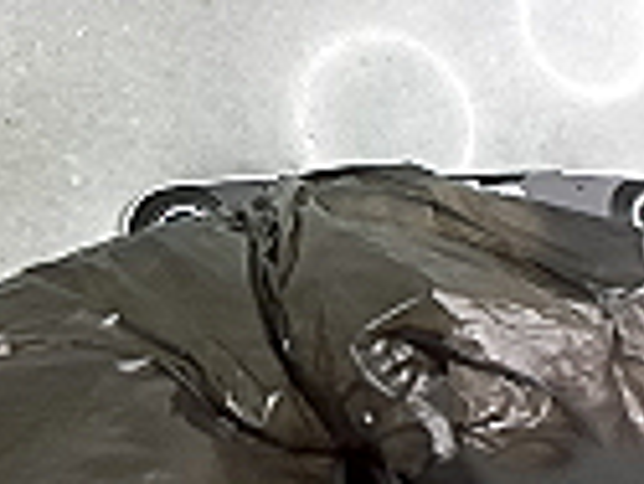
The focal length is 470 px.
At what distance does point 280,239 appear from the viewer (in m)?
0.151

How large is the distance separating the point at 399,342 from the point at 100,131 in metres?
0.697

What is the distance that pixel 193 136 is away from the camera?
0.727 metres

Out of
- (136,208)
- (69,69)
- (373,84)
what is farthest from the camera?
(373,84)

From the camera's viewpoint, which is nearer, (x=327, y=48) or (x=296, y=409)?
(x=296, y=409)

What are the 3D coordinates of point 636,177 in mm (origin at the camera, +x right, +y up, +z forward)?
(638, 131, 968)

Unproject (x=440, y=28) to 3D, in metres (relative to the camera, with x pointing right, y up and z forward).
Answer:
(0.220, 0.400, 0.879)

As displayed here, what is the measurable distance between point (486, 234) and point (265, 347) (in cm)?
8.5

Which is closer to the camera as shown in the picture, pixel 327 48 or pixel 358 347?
pixel 358 347

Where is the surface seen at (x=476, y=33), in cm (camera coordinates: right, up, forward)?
(29.4, 39.9, 90.1)

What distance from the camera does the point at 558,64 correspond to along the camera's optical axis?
951 millimetres

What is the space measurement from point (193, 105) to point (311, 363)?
687mm

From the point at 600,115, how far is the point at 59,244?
102.6 centimetres

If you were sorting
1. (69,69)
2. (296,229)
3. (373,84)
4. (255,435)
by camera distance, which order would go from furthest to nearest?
(373,84), (69,69), (296,229), (255,435)

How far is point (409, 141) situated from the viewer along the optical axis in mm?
841

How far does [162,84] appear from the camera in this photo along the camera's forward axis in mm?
720

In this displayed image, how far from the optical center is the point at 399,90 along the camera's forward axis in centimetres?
84.3

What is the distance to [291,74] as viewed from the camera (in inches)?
30.86

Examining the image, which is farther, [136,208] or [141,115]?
[141,115]

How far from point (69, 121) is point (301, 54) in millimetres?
383

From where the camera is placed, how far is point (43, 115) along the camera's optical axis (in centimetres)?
67.0

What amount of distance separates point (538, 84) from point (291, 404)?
986 mm

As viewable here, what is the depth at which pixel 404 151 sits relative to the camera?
83.5cm
